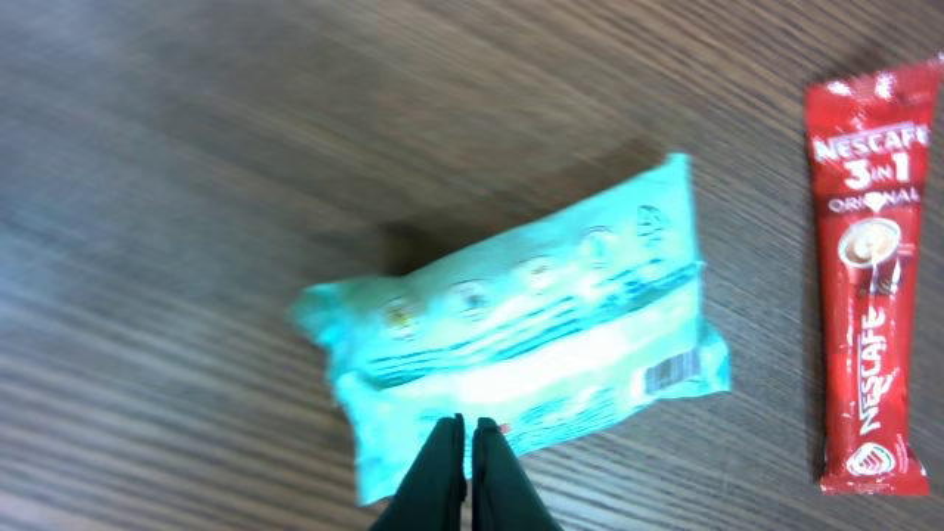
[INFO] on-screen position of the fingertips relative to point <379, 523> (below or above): above
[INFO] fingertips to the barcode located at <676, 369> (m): 0.080
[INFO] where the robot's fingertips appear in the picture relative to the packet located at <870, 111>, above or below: below
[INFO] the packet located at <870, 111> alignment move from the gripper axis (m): 0.124 right / 0.053 up
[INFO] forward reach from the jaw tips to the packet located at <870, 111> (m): 0.082
